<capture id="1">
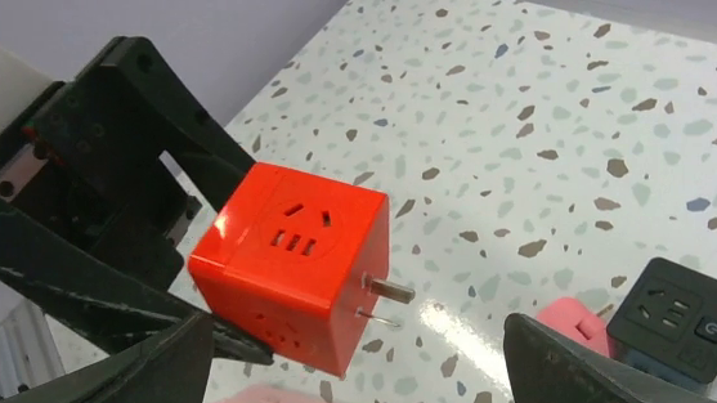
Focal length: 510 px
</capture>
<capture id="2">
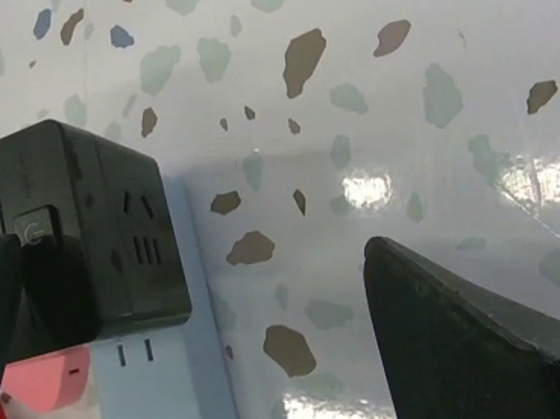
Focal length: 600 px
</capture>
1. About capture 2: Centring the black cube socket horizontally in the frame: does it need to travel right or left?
right
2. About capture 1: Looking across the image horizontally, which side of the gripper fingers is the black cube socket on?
right
